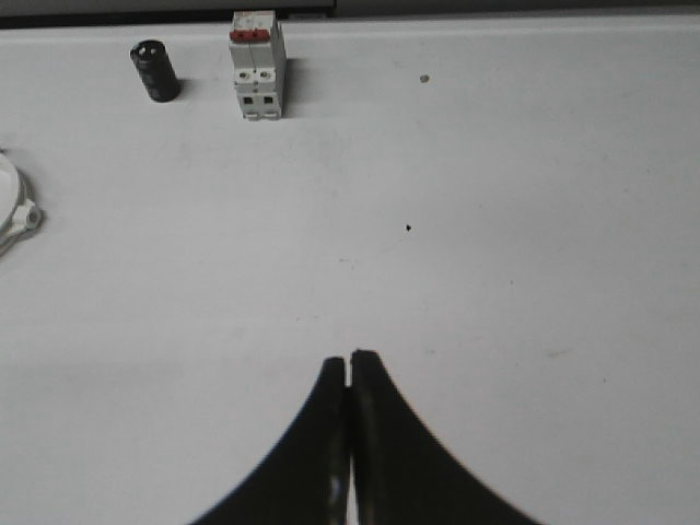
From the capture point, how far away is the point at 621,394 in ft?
1.128

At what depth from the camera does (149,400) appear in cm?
35.3

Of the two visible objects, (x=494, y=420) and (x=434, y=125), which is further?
(x=434, y=125)

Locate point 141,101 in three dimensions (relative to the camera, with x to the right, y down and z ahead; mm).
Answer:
(-190, -138, 504)

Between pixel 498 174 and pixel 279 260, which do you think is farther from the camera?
pixel 498 174

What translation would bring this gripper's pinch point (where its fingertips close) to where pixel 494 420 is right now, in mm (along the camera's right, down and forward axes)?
(90, 75, 221)

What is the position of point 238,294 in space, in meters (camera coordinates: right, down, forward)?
(-0.078, 0.033, 0.392)

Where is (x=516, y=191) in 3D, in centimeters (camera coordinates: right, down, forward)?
(13.6, -4.6, 43.3)

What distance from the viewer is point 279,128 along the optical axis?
0.479 m

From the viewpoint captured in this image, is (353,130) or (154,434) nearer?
(154,434)

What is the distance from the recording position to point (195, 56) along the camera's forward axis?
53.4 cm

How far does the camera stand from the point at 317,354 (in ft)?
1.198

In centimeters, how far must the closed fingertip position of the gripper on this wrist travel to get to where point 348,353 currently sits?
25.1

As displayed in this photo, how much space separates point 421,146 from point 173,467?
0.309 metres

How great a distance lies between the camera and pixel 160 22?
22.24 inches

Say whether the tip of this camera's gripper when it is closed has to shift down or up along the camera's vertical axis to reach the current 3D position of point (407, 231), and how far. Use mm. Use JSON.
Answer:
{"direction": "up", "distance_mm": 46}

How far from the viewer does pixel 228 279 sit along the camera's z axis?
1.312ft

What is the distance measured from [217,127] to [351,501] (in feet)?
1.431

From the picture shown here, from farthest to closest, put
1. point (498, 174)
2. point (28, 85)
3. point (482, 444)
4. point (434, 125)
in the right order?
point (28, 85) > point (434, 125) > point (498, 174) > point (482, 444)

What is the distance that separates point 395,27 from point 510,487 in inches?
16.99

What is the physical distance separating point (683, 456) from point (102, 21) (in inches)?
24.72

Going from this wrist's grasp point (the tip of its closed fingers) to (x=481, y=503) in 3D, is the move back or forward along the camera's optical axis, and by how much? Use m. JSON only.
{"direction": "back", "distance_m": 0.053}

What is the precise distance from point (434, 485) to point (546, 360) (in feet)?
1.038

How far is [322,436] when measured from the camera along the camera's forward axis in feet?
0.266

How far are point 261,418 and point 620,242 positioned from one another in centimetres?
28.8

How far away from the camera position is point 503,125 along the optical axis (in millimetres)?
472

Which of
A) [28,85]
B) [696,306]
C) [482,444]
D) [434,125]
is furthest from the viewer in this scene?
[28,85]
